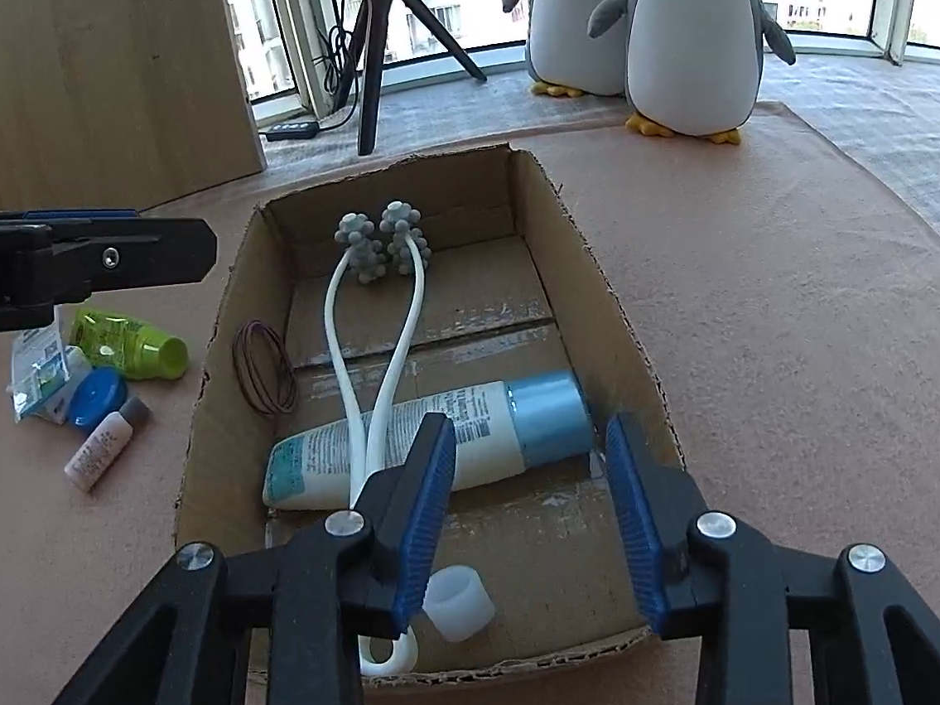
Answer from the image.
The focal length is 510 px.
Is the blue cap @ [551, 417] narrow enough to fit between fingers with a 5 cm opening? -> yes
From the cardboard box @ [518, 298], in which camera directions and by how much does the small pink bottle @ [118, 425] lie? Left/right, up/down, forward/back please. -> left 23.4 cm, down 7.4 cm and back 6.4 cm
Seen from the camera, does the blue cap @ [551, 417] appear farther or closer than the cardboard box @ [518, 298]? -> closer
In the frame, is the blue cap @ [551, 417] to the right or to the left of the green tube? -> right
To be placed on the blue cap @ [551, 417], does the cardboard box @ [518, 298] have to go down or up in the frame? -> down
